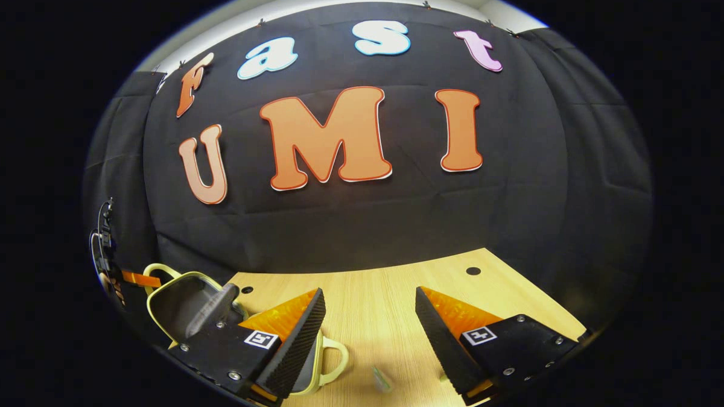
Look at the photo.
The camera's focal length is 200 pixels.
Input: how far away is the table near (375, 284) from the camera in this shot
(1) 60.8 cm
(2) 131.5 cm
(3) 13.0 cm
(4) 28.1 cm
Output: (1)
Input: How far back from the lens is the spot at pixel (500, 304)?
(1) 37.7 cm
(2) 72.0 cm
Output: (1)
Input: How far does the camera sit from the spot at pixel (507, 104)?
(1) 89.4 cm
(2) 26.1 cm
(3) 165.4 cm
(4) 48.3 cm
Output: (4)
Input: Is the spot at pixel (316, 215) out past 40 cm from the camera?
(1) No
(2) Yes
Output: (2)
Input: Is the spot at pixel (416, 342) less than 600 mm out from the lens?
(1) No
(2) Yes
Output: (2)
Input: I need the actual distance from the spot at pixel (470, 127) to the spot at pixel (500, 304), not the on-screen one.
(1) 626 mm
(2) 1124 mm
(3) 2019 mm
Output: (1)
